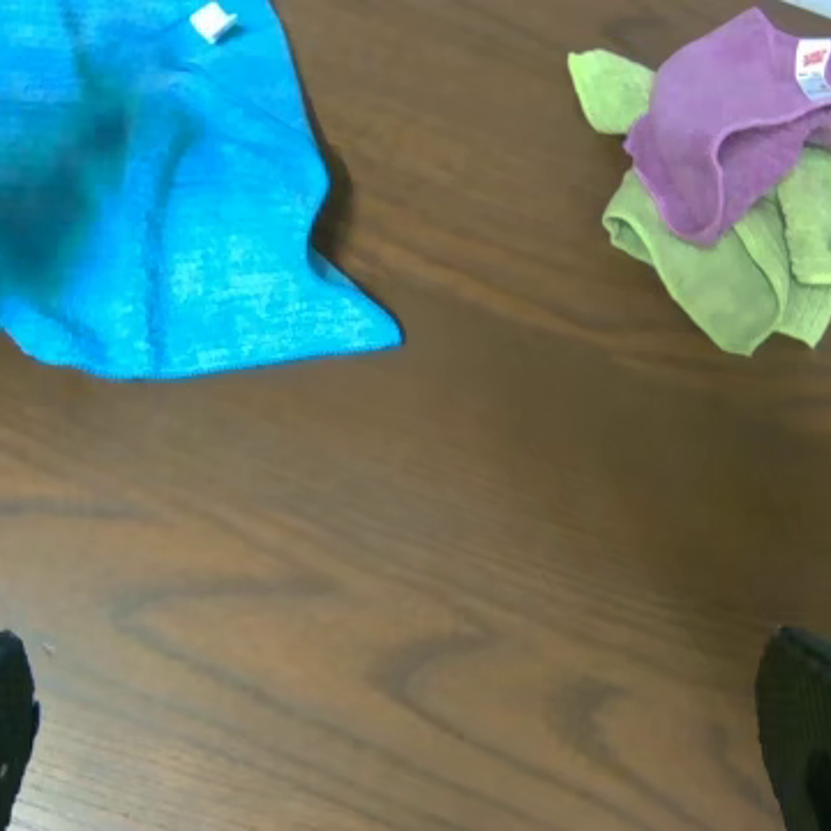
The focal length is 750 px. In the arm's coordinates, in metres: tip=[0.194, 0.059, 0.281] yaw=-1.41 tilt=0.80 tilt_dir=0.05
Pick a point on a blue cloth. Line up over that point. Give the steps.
Blue cloth: pixel (125, 195)
Spot straight below the gripper: (312, 696)
Offset right in the picture ≈ -0.123 m
Offset up in the picture ≈ 0.274 m
Picture right, in the arm's axes = (cos(yaw), sin(yaw)) = (cos(-1.41), sin(-1.41)) = (0.160, -0.987)
Picture up, in the arm's axes = (-sin(yaw), cos(yaw)) = (0.987, 0.160)
Move = offset right × picture right + offset up × picture up = -0.123 × (0.160, -0.987) + 0.274 × (0.987, 0.160) = (0.251, 0.165) m
Goal = tip + move = (0.194, 0.059) + (0.251, 0.165) = (0.445, 0.224) m
Length of the move = √(0.251² + 0.165²) = 0.300 m
Lined up before the move (within 0.02 m)? 0.300 ≥ 0.02, so no
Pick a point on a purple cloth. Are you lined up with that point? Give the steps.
Purple cloth: pixel (716, 139)
Spot straight below the gripper: (312, 696)
Offset right in the picture ≈ 0.205 m
Offset up in the picture ≈ 0.288 m
Picture right, in the arm's axes = (cos(yaw), sin(yaw)) = (cos(-1.41), sin(-1.41)) = (0.160, -0.987)
Picture up, in the arm's axes = (-sin(yaw), cos(yaw)) = (0.987, 0.160)
Move = offset right × picture right + offset up × picture up = 0.205 × (0.160, -0.987) + 0.288 × (0.987, 0.160) = (0.317, -0.156) m
Goal = tip + move = (0.194, 0.059) + (0.317, -0.156) = (0.511, -0.097) m
Length of the move = √(0.317² + (-0.156)²) = 0.353 m
Lined up (within 0.02 m)? 0.353 ≥ 0.02, so no
